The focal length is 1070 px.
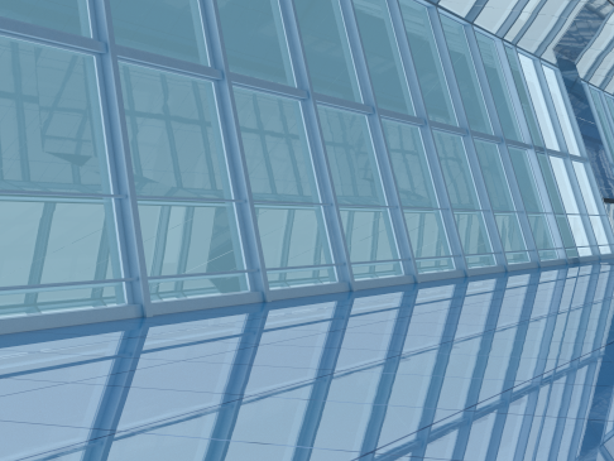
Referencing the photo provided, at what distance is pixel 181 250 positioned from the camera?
40.5 m

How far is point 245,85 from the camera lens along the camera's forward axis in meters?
12.3

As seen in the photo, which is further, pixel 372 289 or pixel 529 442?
pixel 372 289

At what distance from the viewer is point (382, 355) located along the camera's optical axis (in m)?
7.02

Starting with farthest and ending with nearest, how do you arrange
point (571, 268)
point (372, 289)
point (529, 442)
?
1. point (571, 268)
2. point (372, 289)
3. point (529, 442)

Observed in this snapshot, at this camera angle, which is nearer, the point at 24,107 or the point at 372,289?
the point at 372,289

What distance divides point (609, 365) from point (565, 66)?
1784 cm

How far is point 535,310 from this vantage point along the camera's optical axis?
34.5 ft

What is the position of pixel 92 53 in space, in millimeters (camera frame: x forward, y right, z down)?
(10024, -1951, -1545)

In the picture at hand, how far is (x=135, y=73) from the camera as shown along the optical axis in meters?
43.4

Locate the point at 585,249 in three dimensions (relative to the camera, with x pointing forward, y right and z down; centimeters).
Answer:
(2259, 557, 44)

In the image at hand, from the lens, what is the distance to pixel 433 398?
17.6 ft

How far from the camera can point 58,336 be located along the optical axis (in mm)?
8203

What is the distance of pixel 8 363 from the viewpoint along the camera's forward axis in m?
6.75

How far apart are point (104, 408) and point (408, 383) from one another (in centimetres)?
150

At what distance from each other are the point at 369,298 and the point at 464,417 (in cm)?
718

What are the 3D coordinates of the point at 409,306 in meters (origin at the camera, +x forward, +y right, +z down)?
(10.98, 0.98, 0.68)

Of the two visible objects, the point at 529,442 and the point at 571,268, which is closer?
the point at 529,442

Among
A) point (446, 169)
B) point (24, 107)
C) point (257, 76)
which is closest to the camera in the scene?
point (446, 169)

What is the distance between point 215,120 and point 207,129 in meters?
0.42

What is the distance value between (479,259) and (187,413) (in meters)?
30.5

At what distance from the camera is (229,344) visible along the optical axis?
25.2 ft

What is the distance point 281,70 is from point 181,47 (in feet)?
17.6
